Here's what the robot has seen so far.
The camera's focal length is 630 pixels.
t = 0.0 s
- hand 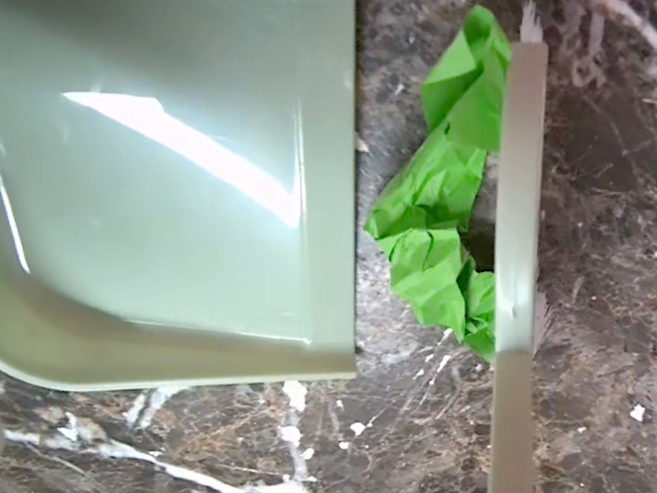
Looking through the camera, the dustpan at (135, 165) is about 225 mm away.
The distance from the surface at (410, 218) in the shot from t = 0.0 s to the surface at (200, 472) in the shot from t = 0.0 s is 146 mm.
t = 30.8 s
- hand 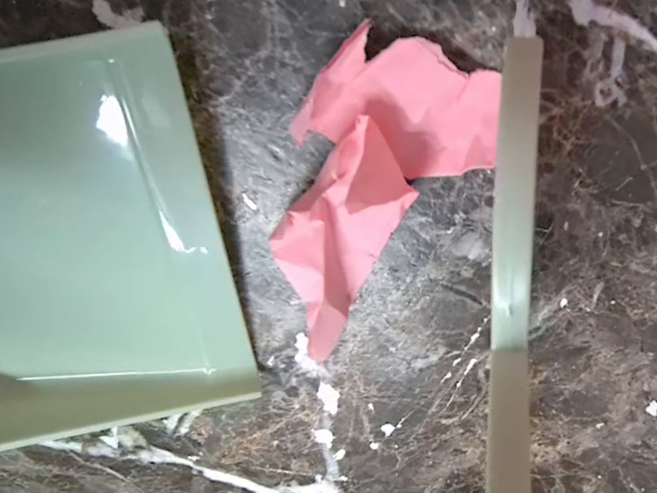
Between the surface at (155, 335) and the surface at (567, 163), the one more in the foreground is the surface at (567, 163).
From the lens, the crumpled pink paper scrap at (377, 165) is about 212 mm away.
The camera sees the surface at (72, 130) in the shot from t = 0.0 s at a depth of 223 mm.
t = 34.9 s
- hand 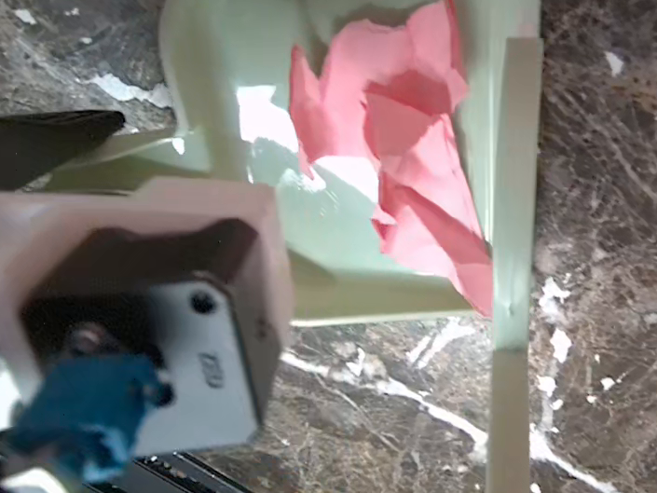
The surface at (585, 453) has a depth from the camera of 273 mm.
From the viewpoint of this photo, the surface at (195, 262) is 111 mm away.
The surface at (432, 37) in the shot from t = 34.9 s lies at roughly 209 mm from the camera.
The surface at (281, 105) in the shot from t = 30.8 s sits 218 mm from the camera.
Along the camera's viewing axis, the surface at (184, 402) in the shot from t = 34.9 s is 114 mm out.
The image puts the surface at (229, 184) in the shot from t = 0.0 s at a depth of 224 mm.
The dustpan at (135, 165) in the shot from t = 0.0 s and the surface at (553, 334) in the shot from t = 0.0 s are 151 mm apart.
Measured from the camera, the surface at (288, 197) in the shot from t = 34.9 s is 250 mm away.
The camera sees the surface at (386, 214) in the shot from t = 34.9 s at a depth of 239 mm.
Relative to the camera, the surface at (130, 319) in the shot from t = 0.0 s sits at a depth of 252 mm.
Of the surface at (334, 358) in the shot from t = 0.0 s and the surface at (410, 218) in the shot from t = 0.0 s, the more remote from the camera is the surface at (334, 358) in the shot from t = 0.0 s.
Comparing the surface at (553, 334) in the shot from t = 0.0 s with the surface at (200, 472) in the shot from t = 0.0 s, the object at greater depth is the surface at (200, 472) in the shot from t = 0.0 s.
